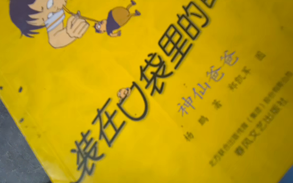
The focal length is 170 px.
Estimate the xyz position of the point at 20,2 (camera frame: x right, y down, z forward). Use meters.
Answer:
(-0.073, -0.048, 0.107)

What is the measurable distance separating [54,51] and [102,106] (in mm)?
40

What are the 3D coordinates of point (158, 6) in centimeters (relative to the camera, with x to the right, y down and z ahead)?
(0.6, -3.8, 8.6)

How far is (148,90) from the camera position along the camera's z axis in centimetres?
7.7

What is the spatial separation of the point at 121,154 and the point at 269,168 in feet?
0.18

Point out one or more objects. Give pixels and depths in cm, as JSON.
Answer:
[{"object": "yellow cartoon-boy book", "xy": [171, 87], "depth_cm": 7.5}]

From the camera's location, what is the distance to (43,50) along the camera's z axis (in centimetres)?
9.6

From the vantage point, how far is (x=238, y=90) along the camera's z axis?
2.70 inches

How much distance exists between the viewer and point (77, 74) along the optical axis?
0.09 metres

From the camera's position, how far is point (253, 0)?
76 millimetres

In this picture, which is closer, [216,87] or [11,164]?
[216,87]

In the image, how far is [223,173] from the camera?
63mm

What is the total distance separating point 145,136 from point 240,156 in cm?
3.7

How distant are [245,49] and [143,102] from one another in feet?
0.15

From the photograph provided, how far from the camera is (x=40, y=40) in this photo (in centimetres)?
9.8

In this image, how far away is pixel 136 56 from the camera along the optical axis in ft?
0.27

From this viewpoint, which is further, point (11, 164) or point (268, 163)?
point (11, 164)

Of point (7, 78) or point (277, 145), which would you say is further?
point (7, 78)
